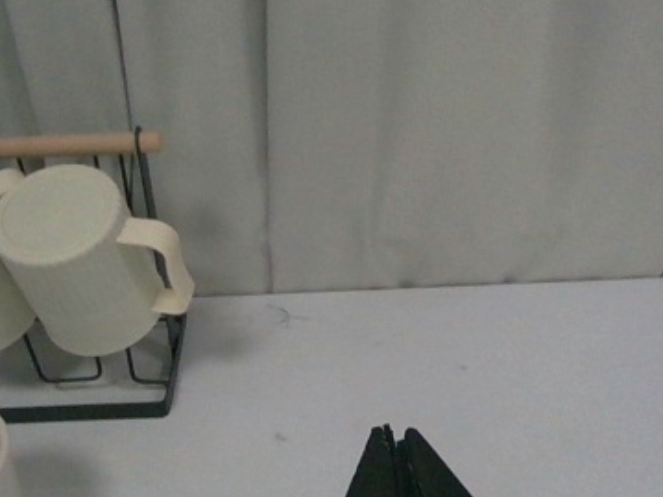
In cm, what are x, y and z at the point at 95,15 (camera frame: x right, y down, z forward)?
(-15.2, -14.9, 47.2)

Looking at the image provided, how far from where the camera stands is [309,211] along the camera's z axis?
0.579 metres

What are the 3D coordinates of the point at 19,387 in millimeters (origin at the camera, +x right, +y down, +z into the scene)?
(-225, 100, 516)

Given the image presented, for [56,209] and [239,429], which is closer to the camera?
[56,209]

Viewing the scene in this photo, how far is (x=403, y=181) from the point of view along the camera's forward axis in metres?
0.570

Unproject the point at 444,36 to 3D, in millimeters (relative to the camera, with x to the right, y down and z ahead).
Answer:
(76, -143, 505)

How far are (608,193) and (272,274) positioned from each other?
0.277m

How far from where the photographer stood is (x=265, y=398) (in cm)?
51.4

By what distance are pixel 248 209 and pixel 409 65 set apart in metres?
0.164

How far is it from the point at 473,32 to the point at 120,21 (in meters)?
0.234

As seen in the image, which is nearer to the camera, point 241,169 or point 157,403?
point 157,403

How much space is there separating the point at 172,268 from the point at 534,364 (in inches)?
11.03

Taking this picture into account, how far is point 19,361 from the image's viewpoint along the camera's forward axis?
21.13 inches

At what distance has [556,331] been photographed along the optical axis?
584 millimetres

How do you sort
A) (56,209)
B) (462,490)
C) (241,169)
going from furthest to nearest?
(241,169) > (56,209) > (462,490)

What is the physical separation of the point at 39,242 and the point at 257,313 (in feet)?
0.797

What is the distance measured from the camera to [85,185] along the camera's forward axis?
419mm

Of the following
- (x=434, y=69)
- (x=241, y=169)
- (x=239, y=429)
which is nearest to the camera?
(x=239, y=429)

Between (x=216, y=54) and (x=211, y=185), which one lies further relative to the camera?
(x=211, y=185)

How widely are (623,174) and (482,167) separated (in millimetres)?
109

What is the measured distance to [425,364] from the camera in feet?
1.789

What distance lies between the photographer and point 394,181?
0.569m

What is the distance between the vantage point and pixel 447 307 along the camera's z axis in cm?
61.4
